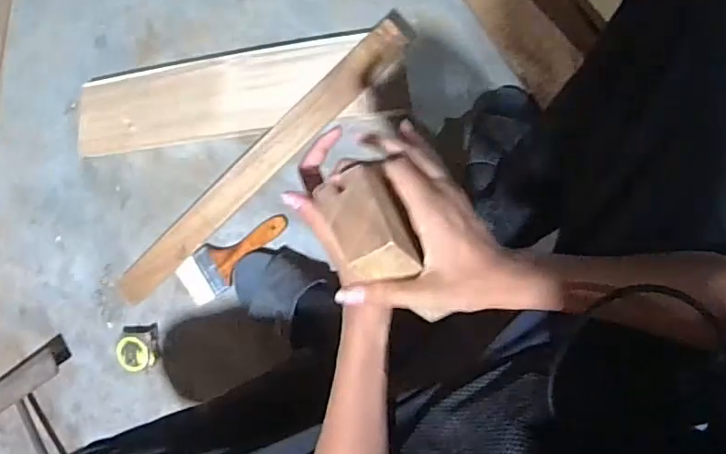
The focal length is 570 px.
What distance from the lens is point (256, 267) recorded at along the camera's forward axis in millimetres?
801

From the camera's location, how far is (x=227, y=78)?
0.815m

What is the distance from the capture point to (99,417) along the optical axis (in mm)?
843

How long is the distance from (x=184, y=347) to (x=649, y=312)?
686mm

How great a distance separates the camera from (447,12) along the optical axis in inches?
31.43

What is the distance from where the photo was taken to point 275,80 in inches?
31.86

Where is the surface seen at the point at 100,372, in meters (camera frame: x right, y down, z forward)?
(-0.427, 0.253, 0.851)

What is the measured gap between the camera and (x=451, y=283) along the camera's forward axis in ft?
1.310

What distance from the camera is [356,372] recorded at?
0.452 meters

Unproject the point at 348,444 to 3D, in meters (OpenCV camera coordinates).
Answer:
(-0.008, 0.176, 0.436)

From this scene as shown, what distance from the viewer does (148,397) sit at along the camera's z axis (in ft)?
2.746

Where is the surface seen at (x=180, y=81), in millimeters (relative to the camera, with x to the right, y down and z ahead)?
(-278, -221, 817)

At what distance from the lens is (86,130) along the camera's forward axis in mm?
826
